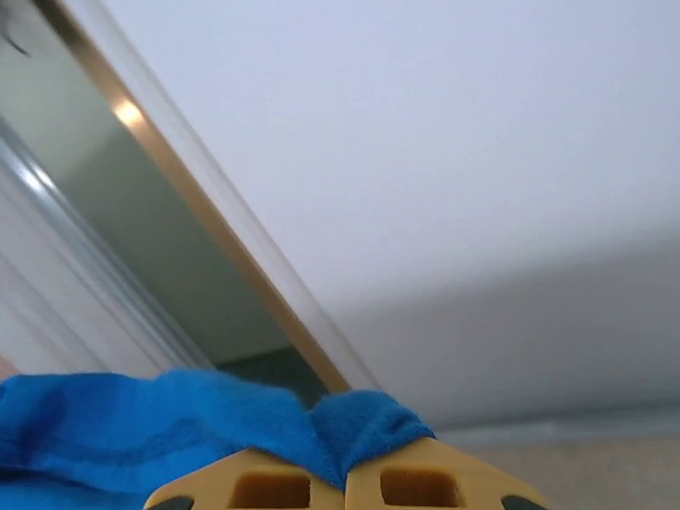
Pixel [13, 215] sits 844 mm from the camera.
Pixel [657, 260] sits 600 mm from the camera.
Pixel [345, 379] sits 991 mm from the camera.
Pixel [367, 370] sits 954 mm from the camera.
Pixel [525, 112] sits 570 mm from the camera.
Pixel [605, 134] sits 548 mm from the camera.
